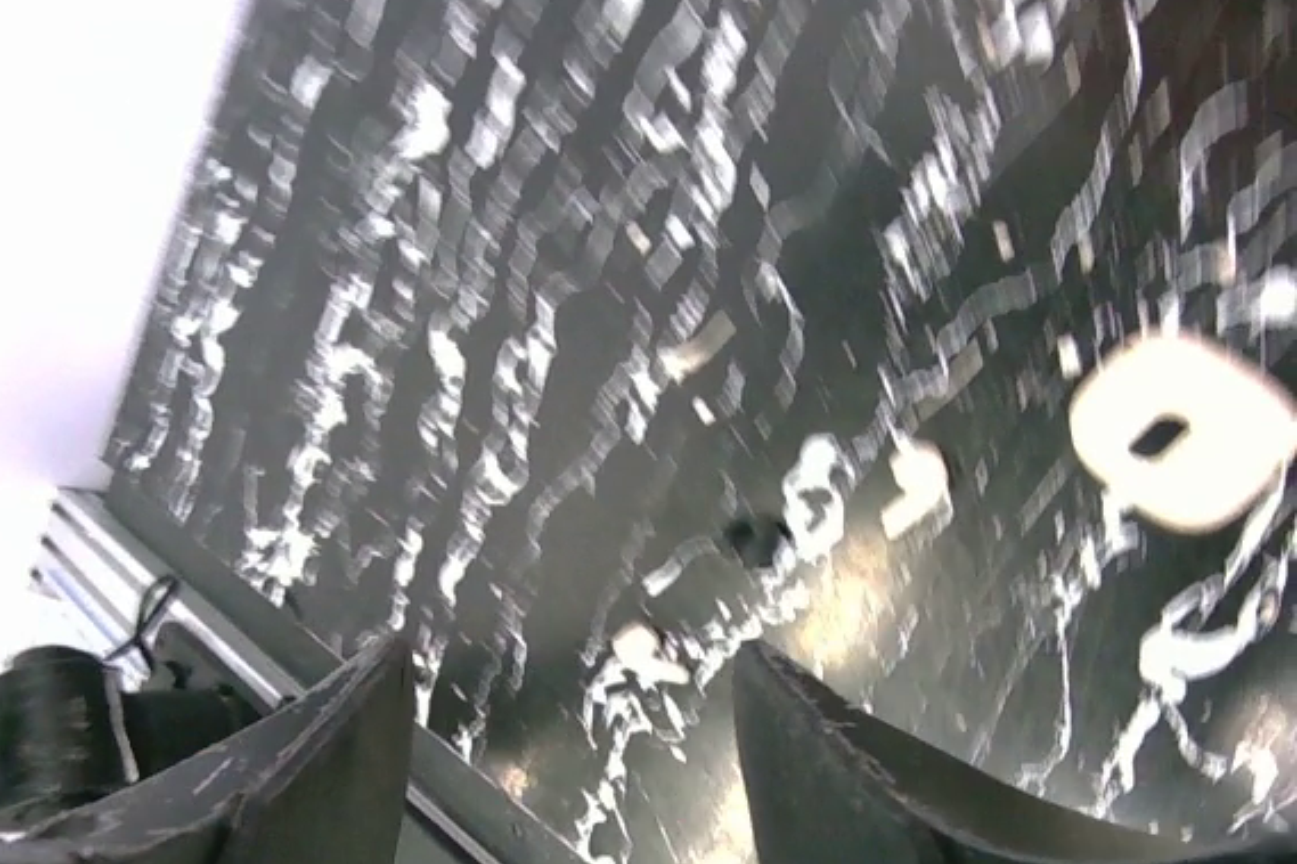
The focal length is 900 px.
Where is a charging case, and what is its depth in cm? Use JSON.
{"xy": [1184, 429], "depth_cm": 27.4}
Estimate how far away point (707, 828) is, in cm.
35.6
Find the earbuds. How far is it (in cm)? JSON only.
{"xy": [910, 475], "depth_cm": 32.3}
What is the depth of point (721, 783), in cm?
35.4
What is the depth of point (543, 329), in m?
0.433
